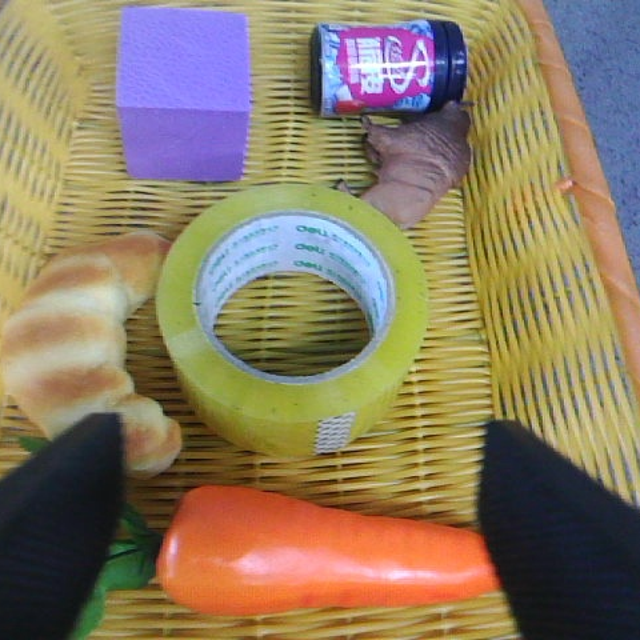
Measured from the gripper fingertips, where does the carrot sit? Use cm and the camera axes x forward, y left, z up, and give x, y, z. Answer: (11.4, 2.3, -5.5)
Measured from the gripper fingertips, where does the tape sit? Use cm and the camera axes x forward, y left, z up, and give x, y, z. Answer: (17.7, 2.3, 6.4)
